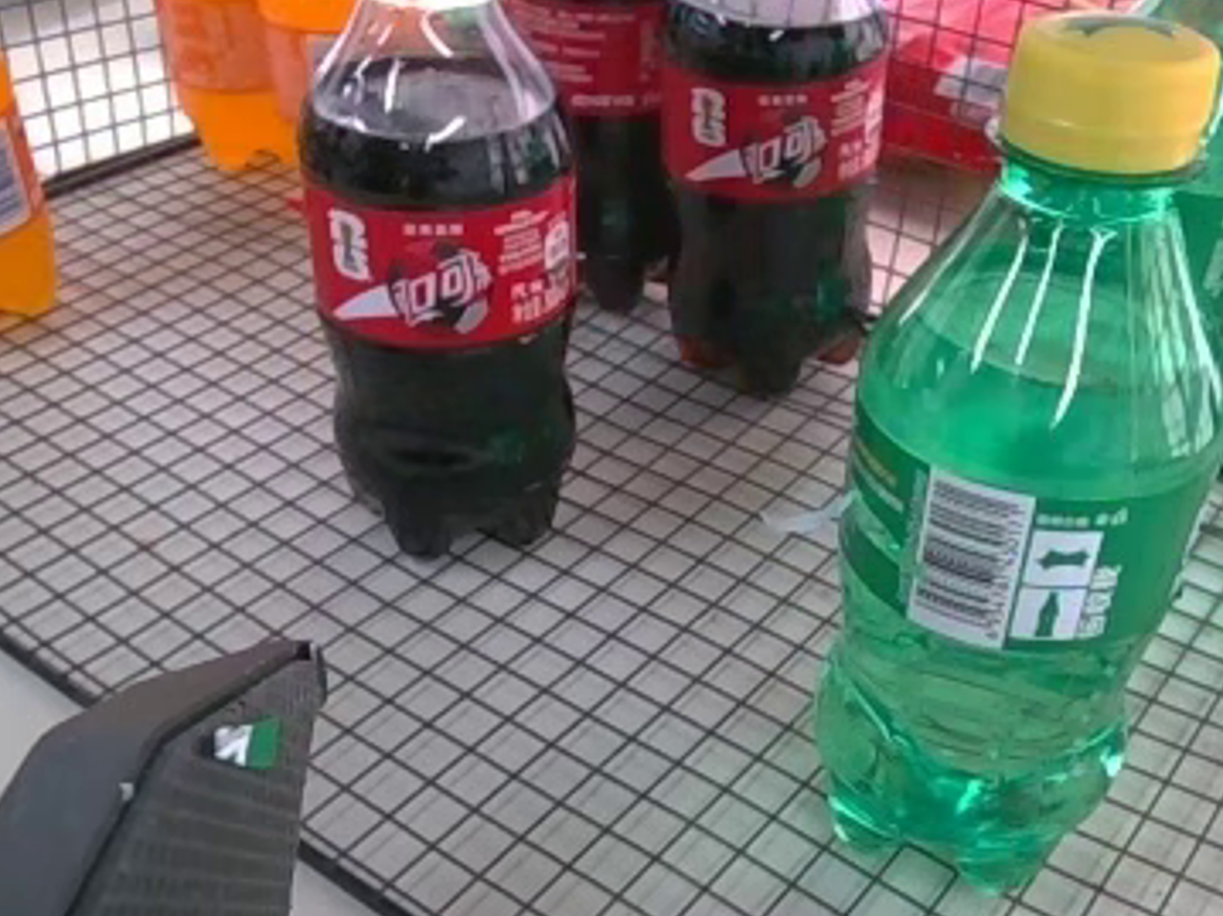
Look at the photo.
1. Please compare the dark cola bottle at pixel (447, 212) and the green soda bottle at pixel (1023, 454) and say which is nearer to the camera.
The green soda bottle
